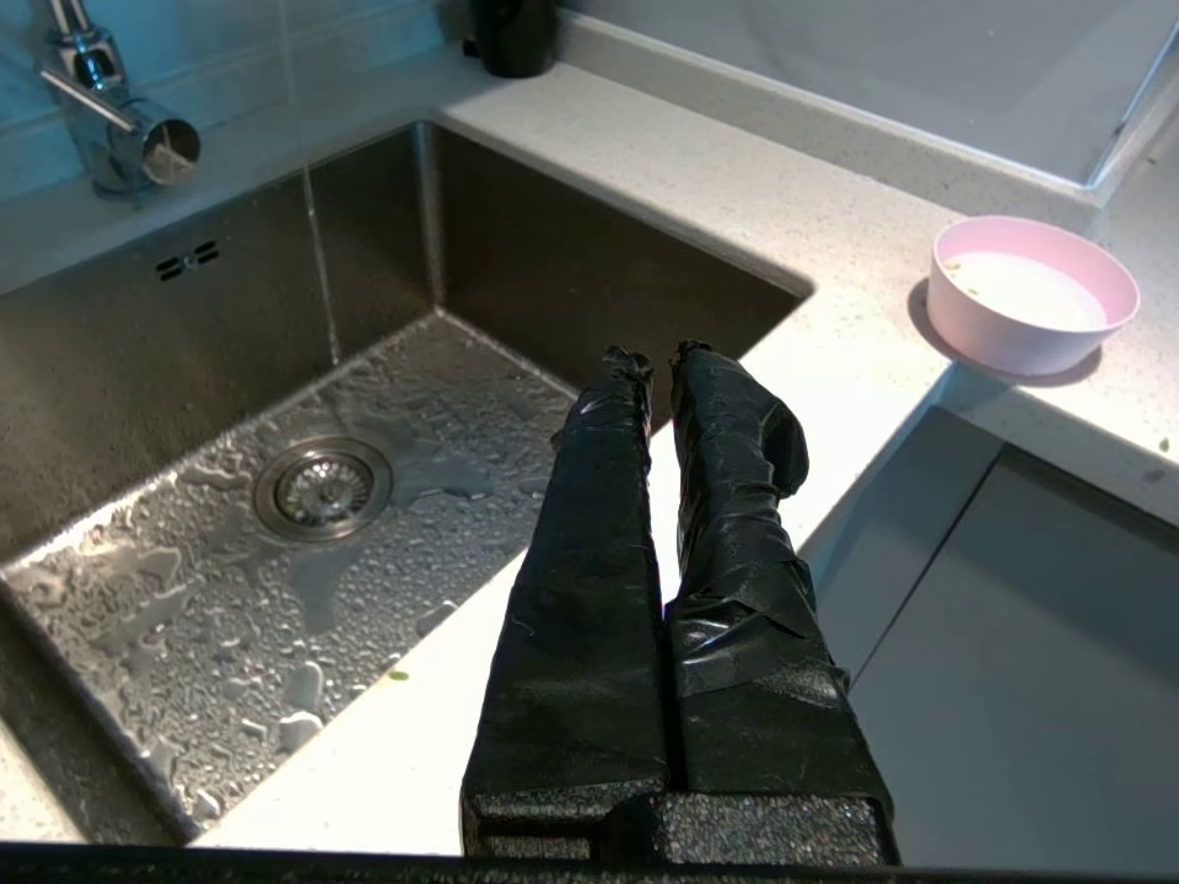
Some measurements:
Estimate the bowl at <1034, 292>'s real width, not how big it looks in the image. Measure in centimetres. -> 11.9 centimetres, roughly.
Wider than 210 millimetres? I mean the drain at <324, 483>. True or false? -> False
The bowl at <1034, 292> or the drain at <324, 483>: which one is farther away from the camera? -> The drain, by depth.
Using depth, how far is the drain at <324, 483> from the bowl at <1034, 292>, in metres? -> Around 0.547 metres.
